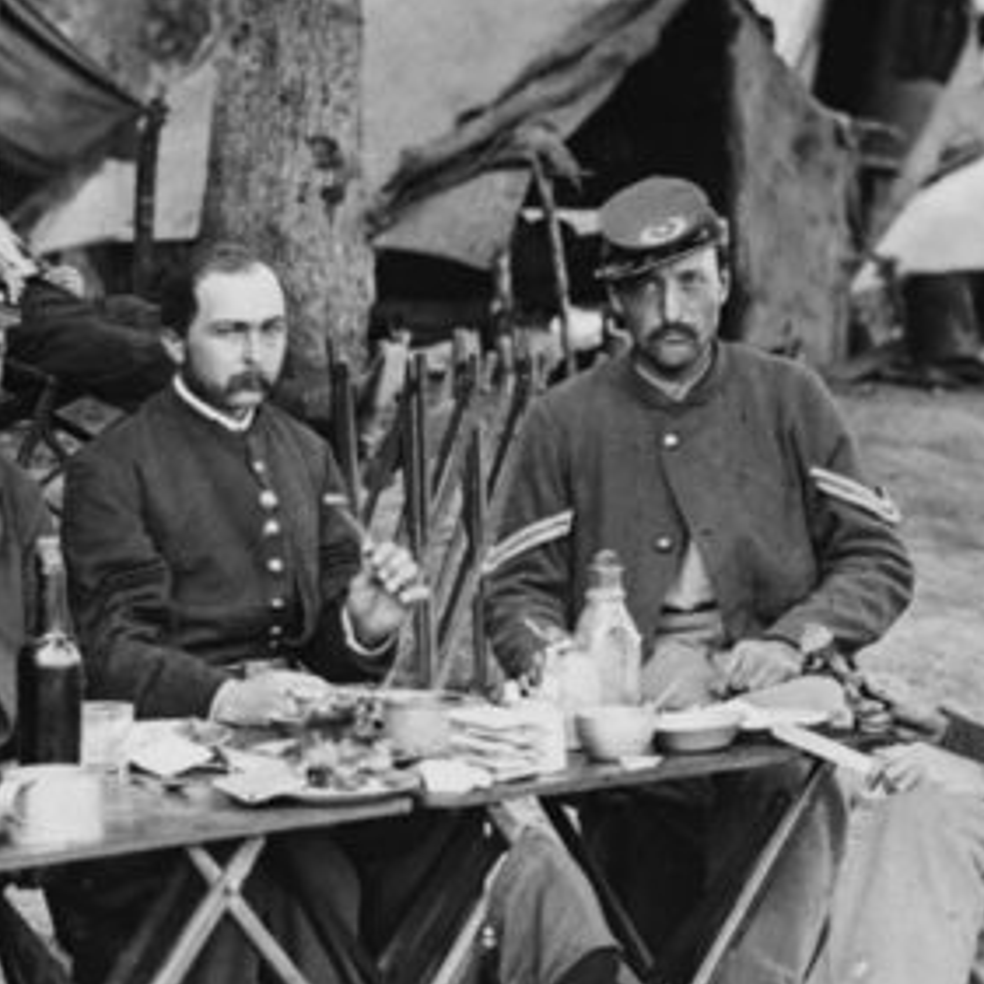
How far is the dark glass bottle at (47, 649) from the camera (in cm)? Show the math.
Edge pixels: (54, 536), (49, 765)
Physical size parallel to the image plane ~ 31.5 cm
Size in pixels = sqrt((54 - 49)**2 + (765 - 536)**2) = 229 px
Focal length ~ 3360 px
Depth = focal length * physical size / size in pixels = 3360 * 31.5 / 229 = 462.2 cm
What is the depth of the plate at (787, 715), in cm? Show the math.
Edge pixels: (740, 715), (835, 724)
Physical size parallel to the image plane ~ 14.5 cm
Size in pixels = sqrt((835 - 740)**2 + (724 - 715)**2) = 95 px
Depth = focal length * physical size / size in pixels = 3360 * 14.5 / 95 = 512.8 cm
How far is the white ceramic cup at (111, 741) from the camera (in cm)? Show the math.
Edge pixels: (108, 701), (108, 773)
Physical size parallel to the image plane ~ 10.2 cm
Size in pixels = 773 - 701 = 72 px
Depth = focal length * physical size / size in pixels = 3360 * 10.2 / 72 = 476.0 cm
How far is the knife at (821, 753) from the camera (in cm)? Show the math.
Edge pixels: (770, 722), (871, 777)
Physical size parallel to the image plane ~ 17.0 cm
Size in pixels = sqrt((871 - 770)**2 + (777 - 722)**2) = 115 px
Depth = focal length * physical size / size in pixels = 3360 * 17.0 / 115 = 496.7 cm
